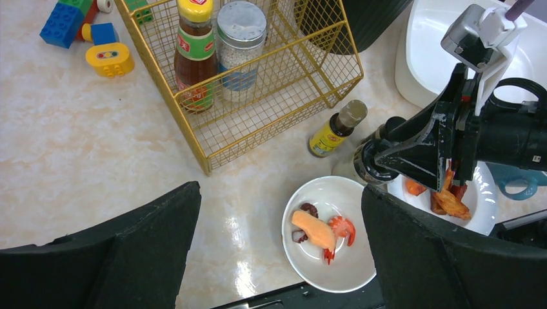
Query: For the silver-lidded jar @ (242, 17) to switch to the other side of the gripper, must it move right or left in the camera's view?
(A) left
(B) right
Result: (B) right
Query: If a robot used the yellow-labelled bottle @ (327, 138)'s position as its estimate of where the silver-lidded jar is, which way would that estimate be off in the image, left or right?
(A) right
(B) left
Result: (A) right
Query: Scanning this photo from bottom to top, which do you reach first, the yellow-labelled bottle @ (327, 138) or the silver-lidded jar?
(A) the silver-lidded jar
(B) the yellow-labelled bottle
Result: (B) the yellow-labelled bottle
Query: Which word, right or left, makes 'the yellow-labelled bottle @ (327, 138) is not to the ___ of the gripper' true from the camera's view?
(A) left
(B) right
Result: (A) left
